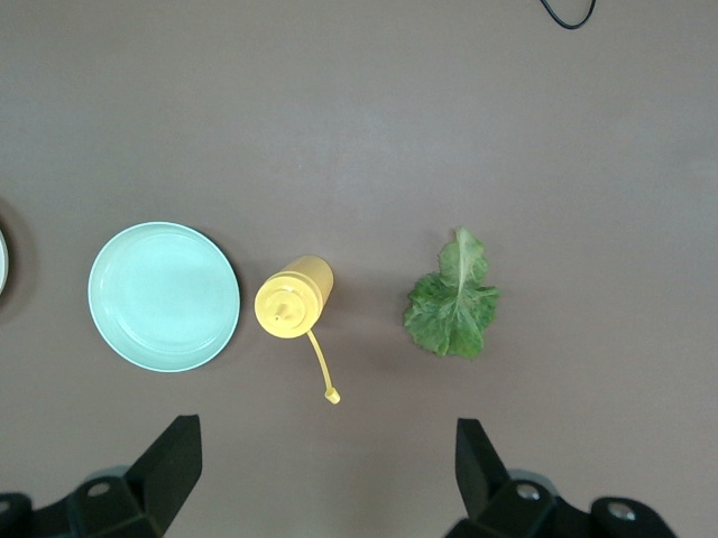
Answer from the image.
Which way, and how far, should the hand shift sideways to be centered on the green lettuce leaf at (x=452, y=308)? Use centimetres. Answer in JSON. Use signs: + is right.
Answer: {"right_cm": 13.1}
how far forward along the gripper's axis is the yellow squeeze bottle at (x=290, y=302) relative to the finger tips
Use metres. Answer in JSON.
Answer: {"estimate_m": 0.241}
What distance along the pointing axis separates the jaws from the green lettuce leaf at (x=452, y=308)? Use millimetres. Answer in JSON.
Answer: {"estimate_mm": 394}
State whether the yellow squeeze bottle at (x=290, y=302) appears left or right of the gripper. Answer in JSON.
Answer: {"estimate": "left"}
